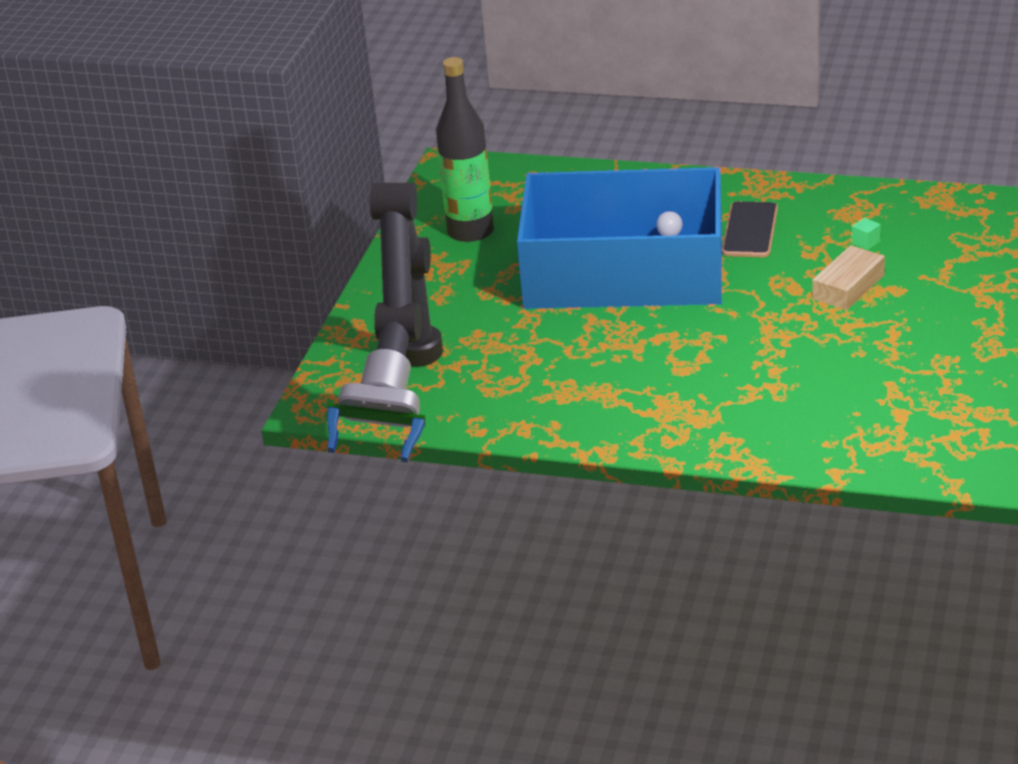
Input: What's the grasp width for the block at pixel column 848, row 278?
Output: 0.2 feet
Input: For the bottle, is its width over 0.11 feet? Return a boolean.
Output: true
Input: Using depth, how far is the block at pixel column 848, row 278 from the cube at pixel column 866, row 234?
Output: 0.4 feet
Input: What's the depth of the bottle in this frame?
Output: 11.1 feet
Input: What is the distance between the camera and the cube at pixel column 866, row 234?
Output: 11.0 feet
